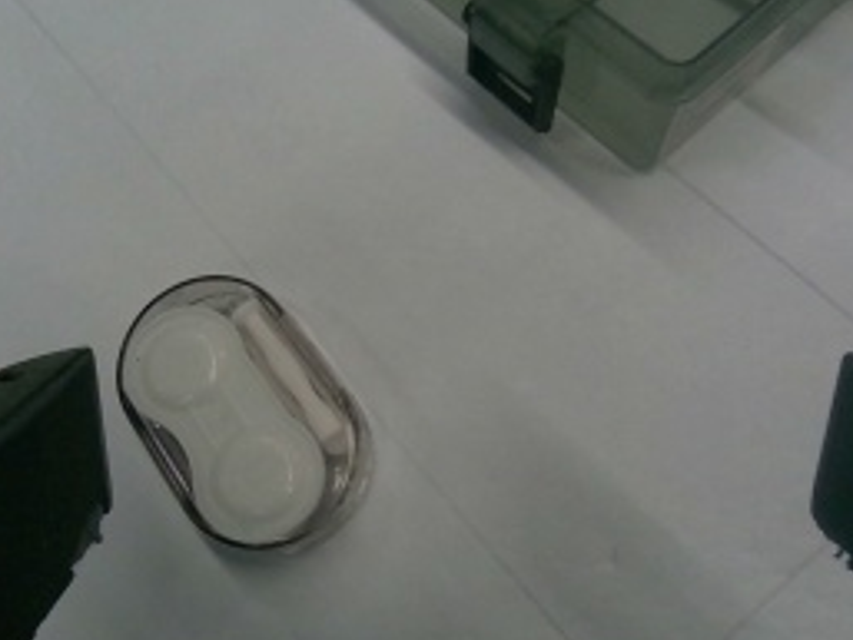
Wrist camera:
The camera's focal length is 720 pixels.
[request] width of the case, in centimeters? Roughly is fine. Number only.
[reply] 4
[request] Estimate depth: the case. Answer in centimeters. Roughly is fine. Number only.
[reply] 15
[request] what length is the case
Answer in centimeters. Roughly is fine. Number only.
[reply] 6
